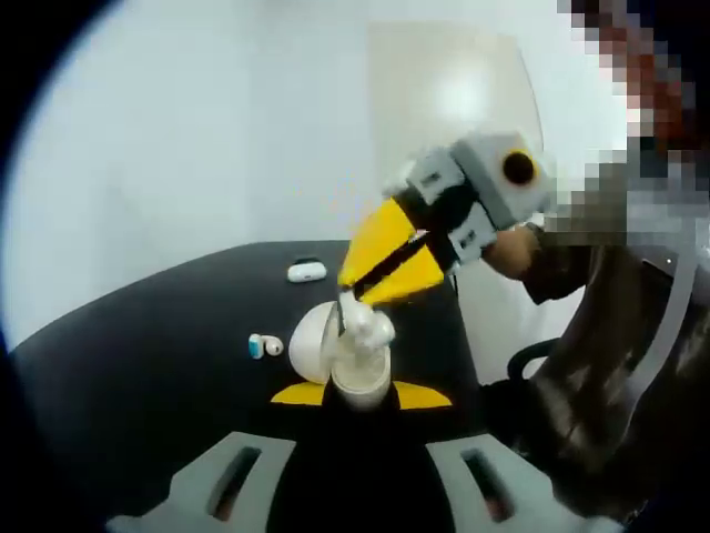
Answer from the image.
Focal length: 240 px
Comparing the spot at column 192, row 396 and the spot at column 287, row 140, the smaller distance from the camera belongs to the spot at column 192, row 396.
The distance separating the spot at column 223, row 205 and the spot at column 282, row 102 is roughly 445 mm.
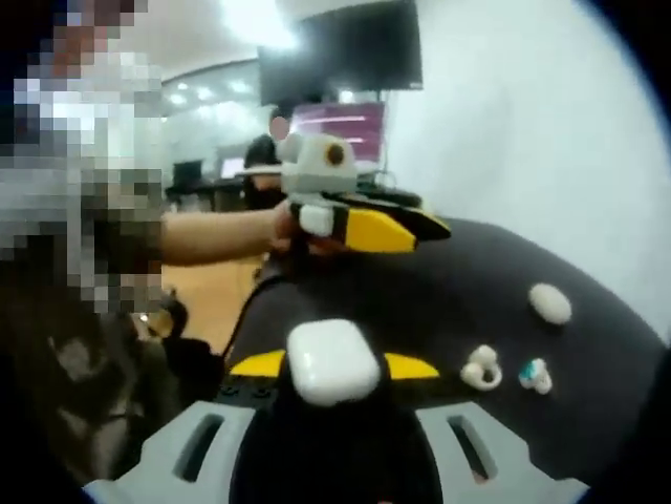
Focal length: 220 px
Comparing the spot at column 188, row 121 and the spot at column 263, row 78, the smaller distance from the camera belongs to the spot at column 263, row 78.
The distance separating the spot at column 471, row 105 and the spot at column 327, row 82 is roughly 616 mm.
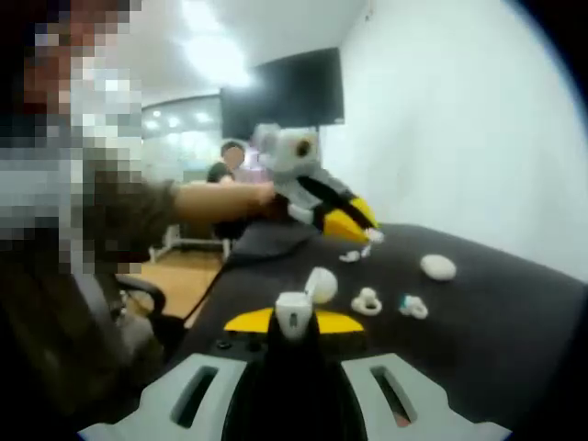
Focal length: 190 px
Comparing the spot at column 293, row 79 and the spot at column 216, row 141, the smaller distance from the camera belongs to the spot at column 293, row 79.
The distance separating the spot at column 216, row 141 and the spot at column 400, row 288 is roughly 2679 mm.
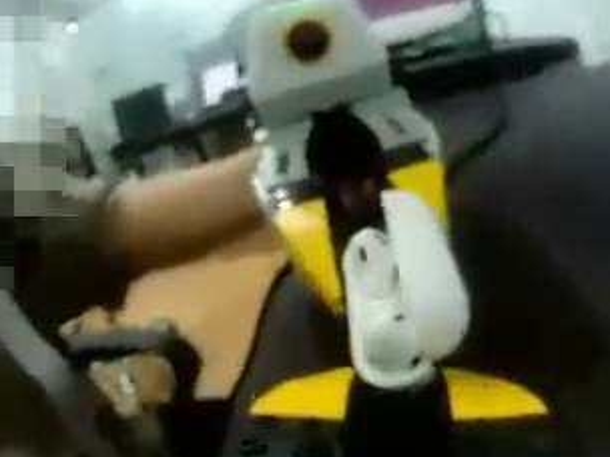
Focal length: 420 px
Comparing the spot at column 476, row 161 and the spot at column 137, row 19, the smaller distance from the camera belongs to the spot at column 476, row 161.
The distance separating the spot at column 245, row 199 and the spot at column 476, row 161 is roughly 176 mm.
